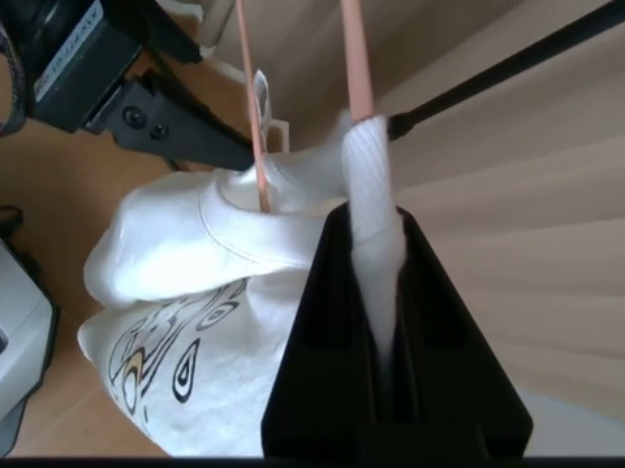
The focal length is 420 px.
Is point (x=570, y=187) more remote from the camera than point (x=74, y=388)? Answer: no
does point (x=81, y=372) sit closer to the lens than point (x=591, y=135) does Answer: no
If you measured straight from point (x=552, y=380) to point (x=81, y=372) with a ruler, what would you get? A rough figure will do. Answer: roughly 124 cm
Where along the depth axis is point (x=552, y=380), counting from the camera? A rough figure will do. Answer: roughly 111 cm
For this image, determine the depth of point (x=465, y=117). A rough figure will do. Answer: roughly 79 cm
